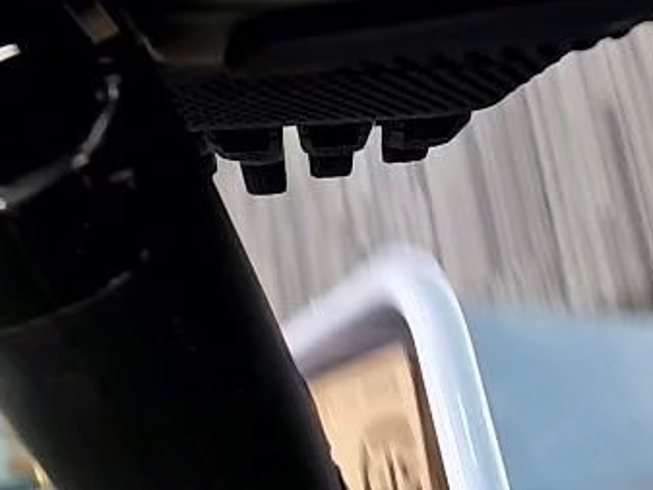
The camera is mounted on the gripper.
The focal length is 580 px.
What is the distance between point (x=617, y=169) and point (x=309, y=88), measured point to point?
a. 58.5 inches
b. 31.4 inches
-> b
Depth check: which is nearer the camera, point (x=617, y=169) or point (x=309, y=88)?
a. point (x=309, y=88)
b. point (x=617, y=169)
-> a
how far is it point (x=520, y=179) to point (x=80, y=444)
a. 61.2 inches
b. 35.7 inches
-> b
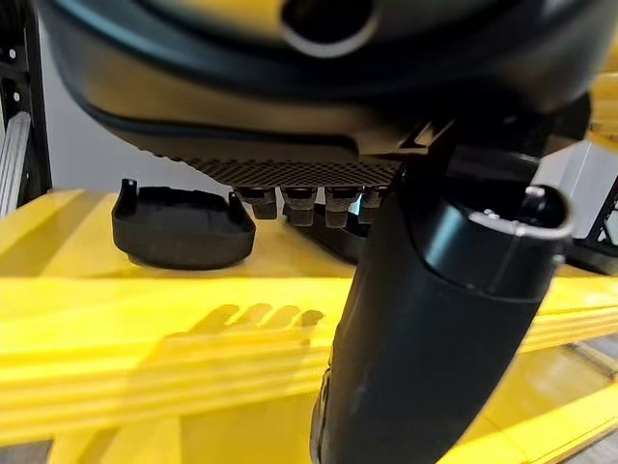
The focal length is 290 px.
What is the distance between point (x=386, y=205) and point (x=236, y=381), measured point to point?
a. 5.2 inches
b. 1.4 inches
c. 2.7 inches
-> a
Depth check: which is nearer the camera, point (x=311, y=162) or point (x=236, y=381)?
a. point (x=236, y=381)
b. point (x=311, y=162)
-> b
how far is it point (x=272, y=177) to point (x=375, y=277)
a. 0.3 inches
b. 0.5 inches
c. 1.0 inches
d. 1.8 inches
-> d
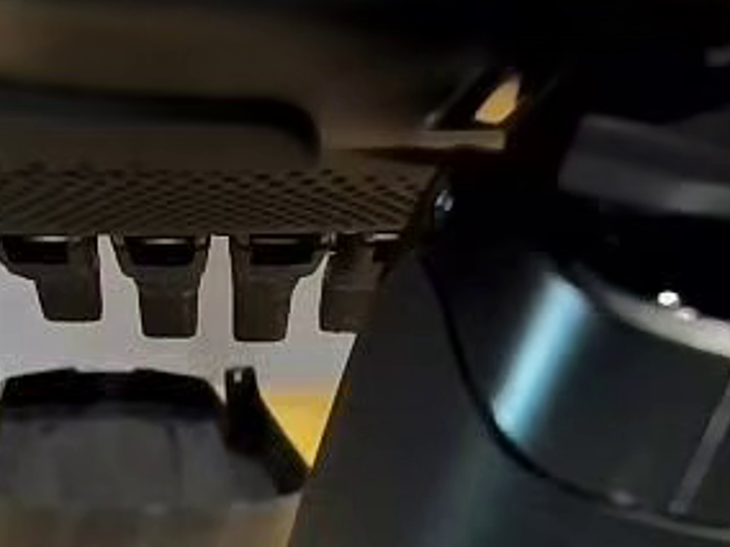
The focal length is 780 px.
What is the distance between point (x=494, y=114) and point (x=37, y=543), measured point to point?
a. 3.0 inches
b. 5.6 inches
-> b
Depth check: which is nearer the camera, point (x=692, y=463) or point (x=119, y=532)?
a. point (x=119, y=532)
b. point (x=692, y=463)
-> b
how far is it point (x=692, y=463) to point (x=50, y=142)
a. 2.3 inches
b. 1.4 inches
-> a
